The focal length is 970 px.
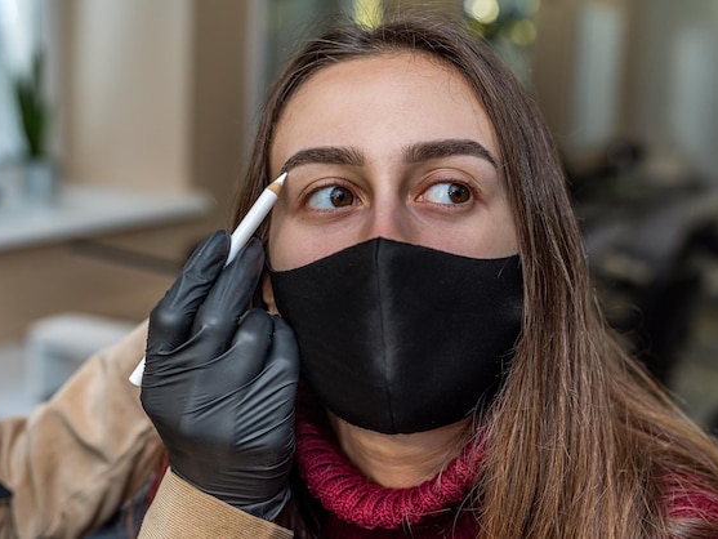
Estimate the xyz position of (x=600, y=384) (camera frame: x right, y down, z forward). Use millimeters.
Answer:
(233, 111, 934)

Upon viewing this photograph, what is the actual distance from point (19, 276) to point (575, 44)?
13.7 ft

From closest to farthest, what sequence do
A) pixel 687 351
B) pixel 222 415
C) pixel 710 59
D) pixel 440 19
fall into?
pixel 222 415 → pixel 440 19 → pixel 687 351 → pixel 710 59

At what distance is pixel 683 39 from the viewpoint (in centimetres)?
651

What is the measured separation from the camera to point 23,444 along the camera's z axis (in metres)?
1.13

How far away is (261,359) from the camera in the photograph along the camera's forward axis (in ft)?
2.71

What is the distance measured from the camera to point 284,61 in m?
1.12

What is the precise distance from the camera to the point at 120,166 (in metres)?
3.16

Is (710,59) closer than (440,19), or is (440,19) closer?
(440,19)

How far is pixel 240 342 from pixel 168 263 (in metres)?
2.07

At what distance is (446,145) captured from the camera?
90 cm

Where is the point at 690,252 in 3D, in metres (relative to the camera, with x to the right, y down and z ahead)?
(1.65, -0.09, 4.83)

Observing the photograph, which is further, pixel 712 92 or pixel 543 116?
pixel 712 92

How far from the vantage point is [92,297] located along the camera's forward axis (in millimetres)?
2879

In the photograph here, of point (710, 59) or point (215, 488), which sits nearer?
point (215, 488)

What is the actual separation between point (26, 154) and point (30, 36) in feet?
1.33

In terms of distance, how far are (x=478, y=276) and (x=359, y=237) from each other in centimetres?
12

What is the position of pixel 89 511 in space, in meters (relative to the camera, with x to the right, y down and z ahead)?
(-0.31, 0.28, 1.11)

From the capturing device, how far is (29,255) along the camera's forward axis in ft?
8.71

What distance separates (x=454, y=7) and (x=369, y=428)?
685 millimetres

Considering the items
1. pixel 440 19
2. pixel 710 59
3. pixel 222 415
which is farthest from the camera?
pixel 710 59

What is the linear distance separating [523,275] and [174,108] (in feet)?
7.63

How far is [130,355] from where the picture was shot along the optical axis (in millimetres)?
1113
